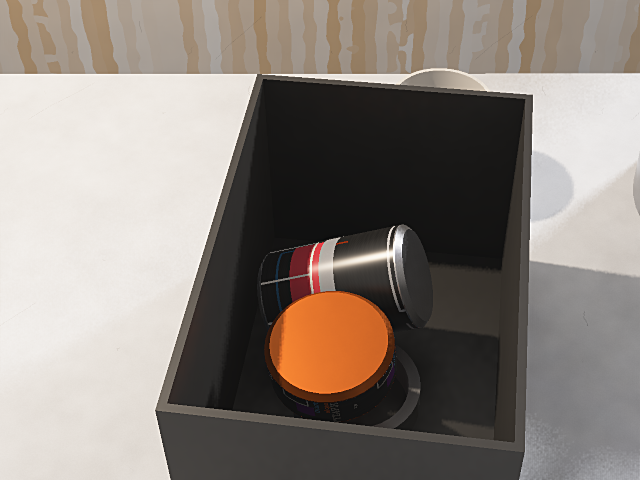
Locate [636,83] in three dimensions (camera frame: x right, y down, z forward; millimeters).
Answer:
(305, -151, 1058)

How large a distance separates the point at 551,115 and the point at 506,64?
41.7 centimetres

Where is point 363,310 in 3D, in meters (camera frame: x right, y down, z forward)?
(0.029, 0.046, 0.720)

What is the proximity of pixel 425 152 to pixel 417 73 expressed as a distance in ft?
0.412

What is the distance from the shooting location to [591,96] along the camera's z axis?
1045mm

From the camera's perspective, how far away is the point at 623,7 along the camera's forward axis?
4.465 ft

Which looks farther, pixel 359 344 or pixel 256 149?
pixel 256 149

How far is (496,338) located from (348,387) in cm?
19.6

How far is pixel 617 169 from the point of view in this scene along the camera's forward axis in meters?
0.974

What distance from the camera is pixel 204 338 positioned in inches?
26.91

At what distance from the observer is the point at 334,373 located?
693 mm

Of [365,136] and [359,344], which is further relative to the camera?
[365,136]

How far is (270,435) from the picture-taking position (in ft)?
1.972

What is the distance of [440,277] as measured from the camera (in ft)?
2.907

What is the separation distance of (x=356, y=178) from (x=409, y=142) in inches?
2.27

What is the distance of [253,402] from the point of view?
805 millimetres

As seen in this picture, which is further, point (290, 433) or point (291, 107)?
point (291, 107)
